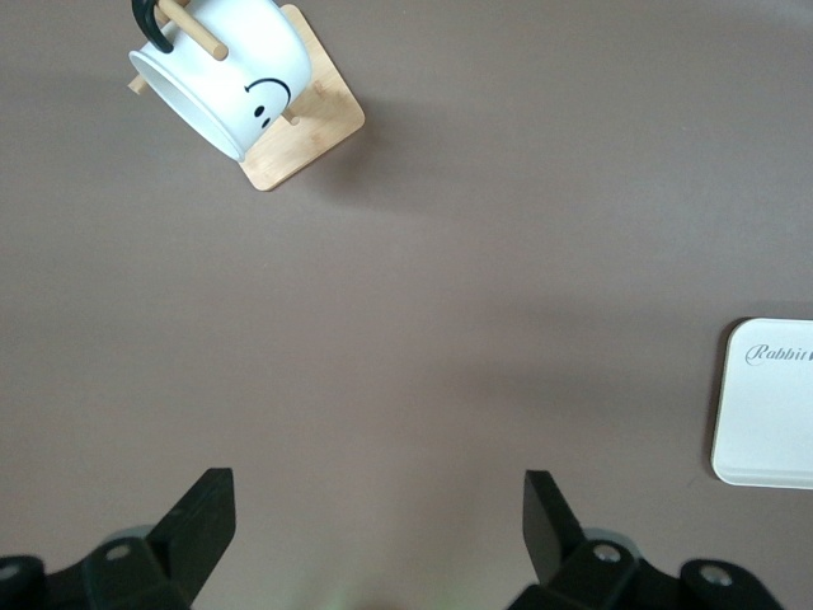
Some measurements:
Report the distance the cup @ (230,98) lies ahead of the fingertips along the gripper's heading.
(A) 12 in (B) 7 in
B

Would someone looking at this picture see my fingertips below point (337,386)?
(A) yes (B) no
A

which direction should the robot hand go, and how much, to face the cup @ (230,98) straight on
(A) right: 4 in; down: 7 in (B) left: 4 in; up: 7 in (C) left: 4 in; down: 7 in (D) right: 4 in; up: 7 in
B

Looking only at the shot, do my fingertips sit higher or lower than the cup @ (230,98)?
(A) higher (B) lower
B

